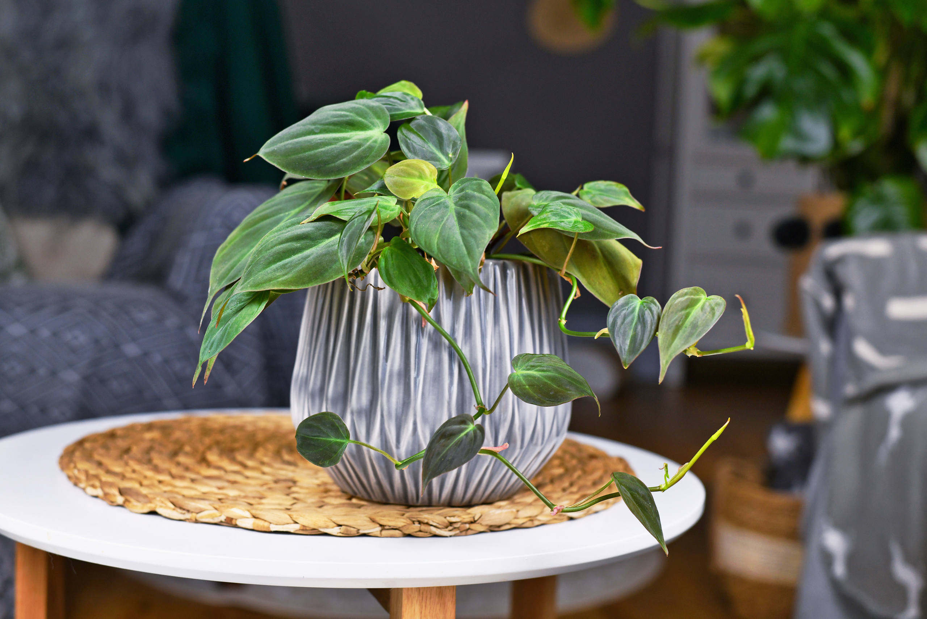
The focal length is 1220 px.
Give me the direct distance from the gray ceramic pot located at (430, 380) to the philodendron micans plant located at (453, 239). Report lengths in cm. Digits only.
=> 12.4
Give me the direct distance from the yellow-green new leaf located at (686, 322) to the green stem located at (455, 350). Report lengths in cm. Digits only.
=> 14.7
Give me the direct distance from the heart-shaped leaf located at (260, 227) to the woven placemat located at (295, 484). Report lengths in cm. Digits only.
=> 20.2
Now determine: the heart-shaped leaf located at (260, 227) or the philodendron micans plant located at (453, 239), which is farther from the camera?
=> heart-shaped leaf
